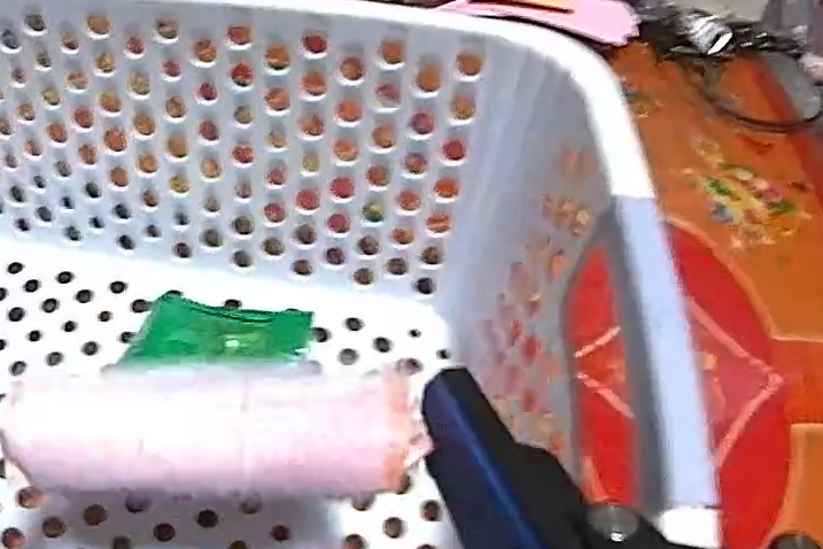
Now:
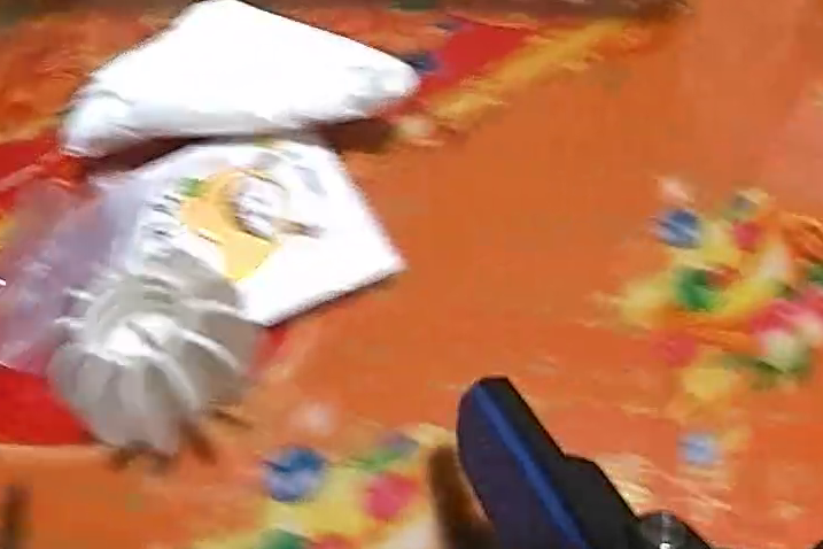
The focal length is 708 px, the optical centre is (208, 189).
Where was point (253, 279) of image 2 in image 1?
out of view
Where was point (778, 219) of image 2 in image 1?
out of view
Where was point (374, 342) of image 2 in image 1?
out of view
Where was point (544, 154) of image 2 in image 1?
out of view
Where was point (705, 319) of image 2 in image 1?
out of view
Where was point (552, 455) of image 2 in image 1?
on the gripper
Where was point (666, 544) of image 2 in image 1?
on the gripper
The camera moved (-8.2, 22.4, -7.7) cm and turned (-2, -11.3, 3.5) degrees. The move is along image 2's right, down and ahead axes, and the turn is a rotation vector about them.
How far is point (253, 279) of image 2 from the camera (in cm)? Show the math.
Match in image 1: out of view, so can't triangulate
Depth ≈ 17.0 cm
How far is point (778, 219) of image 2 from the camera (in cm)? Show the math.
Match in image 1: out of view, so can't triangulate
Depth ≈ 14.7 cm
